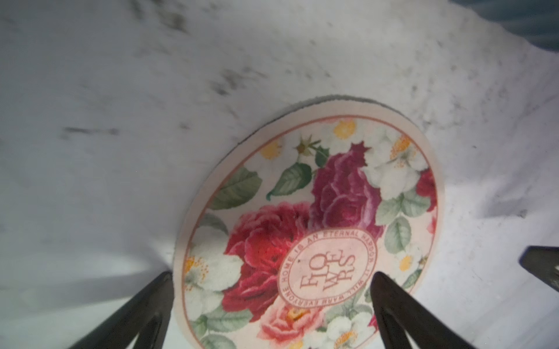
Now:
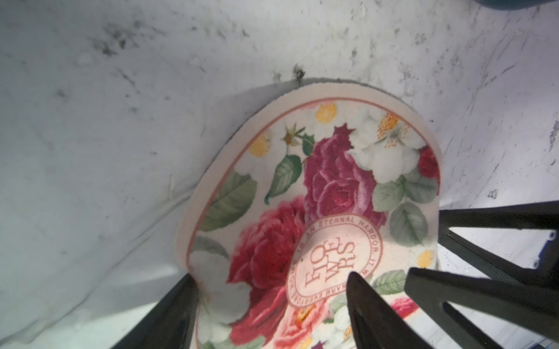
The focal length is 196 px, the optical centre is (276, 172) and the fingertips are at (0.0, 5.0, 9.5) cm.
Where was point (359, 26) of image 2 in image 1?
[422, 65]
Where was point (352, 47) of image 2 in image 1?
[413, 83]
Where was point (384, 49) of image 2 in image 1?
[441, 84]
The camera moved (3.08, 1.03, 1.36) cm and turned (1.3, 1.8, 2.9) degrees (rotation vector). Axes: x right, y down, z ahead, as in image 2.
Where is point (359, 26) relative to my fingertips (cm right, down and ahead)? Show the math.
Same point in image 1: (422, 65)
Lens distortion: small
Corrected for the turn = (422, 65) rotated by (-1.3, -1.8, -2.9) degrees = (406, 66)
Shift in x = 406 - 359 = 47 px
Pixels from centre = 406 - 276 = 130 px
Depth = (focal length * move right - pixels from centre * move ahead) / shift = (196 * 3.08 - 130 * 1.36) / 47 = (603.68 - 176.8) / 47 = 426.88 / 47 = 9.1 cm
Right of the camera ≈ 3.9 cm
Down from the camera ≈ -6.4 cm
Offset = (right, down, depth) - fingertips = (3.9, -6.4, 9.1) - (0.0, 5.0, 9.5) = (3.9, -11.4, -0.4) cm
Between the fingers? no
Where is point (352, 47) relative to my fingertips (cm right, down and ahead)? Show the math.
Same point in image 1: (413, 83)
Lens distortion: small
Corrected for the turn = (413, 83) rotated by (-1.3, -1.8, -2.9) degrees = (398, 84)
Shift in x = 398 - 352 = 46 px
Pixels from centre = 398 - 276 = 122 px
Depth = (focal length * move right - pixels from centre * move ahead) / shift = (196 * 3.08 - 122 * 1.36) / 46 = (603.68 - 165.92) / 46 = 437.76 / 46 = 9.5 cm
Right of the camera ≈ 3.7 cm
Down from the camera ≈ -5.7 cm
Offset = (right, down, depth) - fingertips = (3.7, -5.7, 9.5) - (0.0, 5.0, 9.5) = (3.7, -10.7, 0.0) cm
Between the fingers? no
